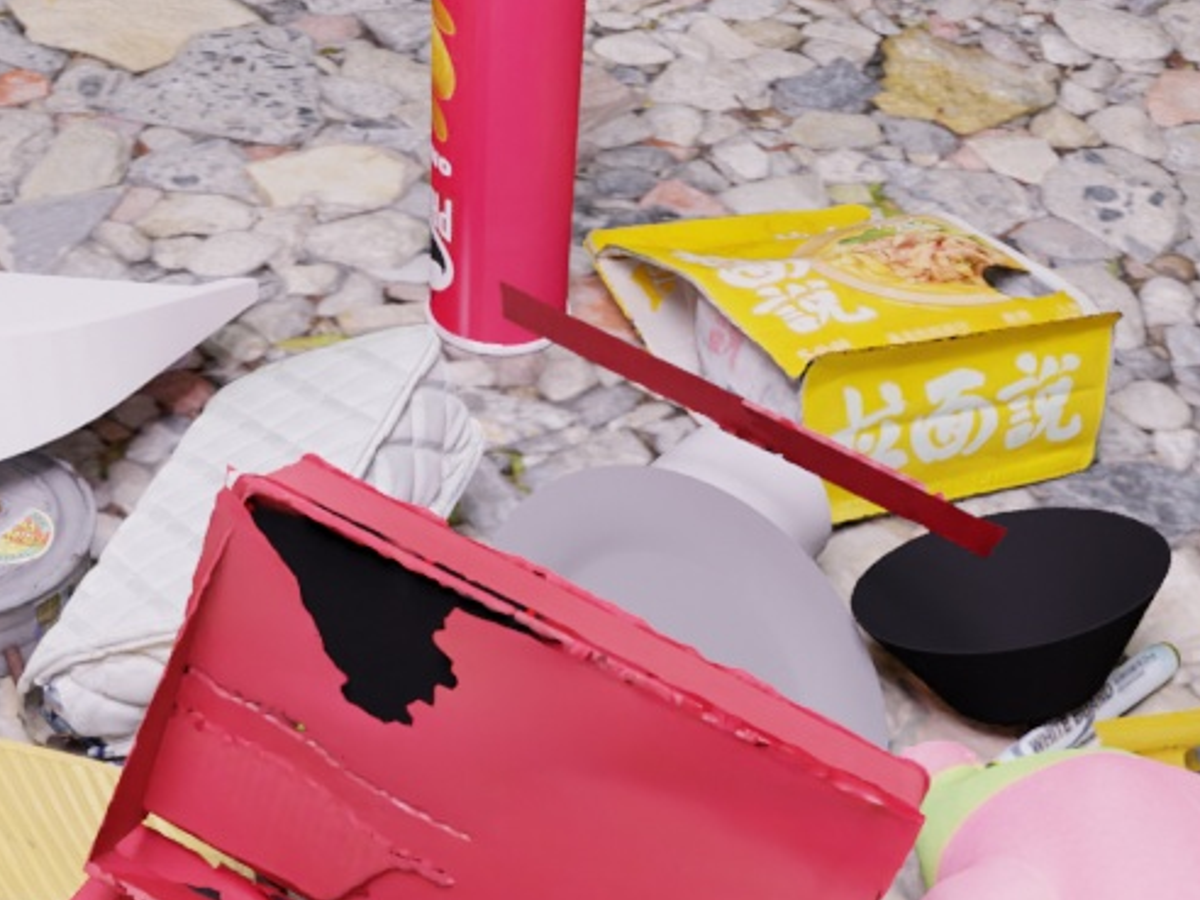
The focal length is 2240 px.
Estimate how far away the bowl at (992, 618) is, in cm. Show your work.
Edges: (852, 589), (1160, 589)
True size ≈ 12.0 cm
Apparent size = 1160 − 852 = 308 px
Depth = focal length × true size ÷ apparent size = 2240 × 12.0 ÷ 308 = 87.3 cm
